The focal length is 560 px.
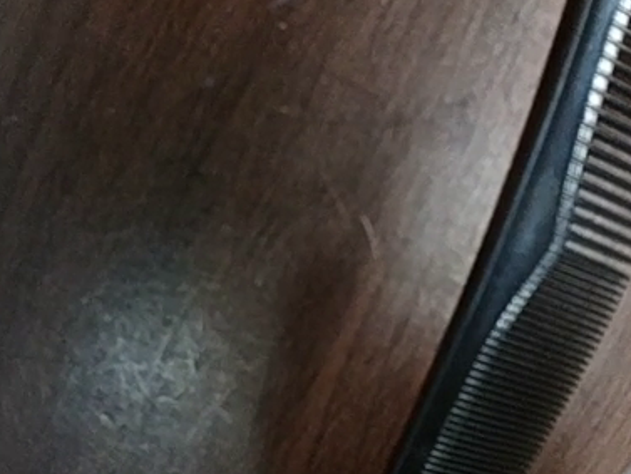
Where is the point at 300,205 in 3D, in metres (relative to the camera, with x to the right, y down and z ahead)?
(-0.002, -0.005, 0.083)

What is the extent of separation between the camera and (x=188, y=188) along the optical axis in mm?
84

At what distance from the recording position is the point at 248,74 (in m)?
0.080

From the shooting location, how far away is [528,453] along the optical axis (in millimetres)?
87

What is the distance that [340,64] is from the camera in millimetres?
79

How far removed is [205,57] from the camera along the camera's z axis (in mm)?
80

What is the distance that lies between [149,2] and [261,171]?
3.2cm

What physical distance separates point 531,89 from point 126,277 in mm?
69

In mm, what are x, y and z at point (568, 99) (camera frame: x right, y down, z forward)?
(37, -21, 77)

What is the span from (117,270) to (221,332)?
20 millimetres

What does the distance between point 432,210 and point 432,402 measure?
31mm

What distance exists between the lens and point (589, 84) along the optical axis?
7.6 cm

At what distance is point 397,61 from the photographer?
0.257ft

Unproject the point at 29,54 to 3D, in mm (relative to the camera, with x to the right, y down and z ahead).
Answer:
(-47, -30, 82)

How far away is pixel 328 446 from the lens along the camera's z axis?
0.089 metres

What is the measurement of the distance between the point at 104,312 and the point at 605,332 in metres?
0.082

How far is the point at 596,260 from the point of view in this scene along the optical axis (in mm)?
80

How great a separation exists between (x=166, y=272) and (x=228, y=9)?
41 millimetres
